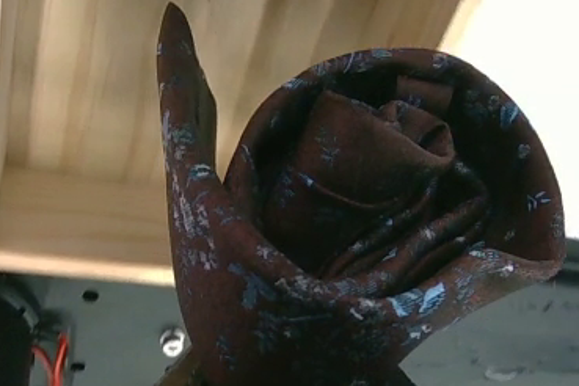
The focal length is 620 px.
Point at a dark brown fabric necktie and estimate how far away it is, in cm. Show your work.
Position in the image: (388, 198)
Edges: (176, 276), (564, 247)
Apparent size = √((564 - 176)² + (276 - 247)²) = 389 px
Actual size ≈ 6.1 cm
Depth = focal length × actual size / apparent size = 620 × 6.1 / 389 = 9.7 cm
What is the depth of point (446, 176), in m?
0.11
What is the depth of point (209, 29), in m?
0.19
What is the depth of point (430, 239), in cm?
10.0
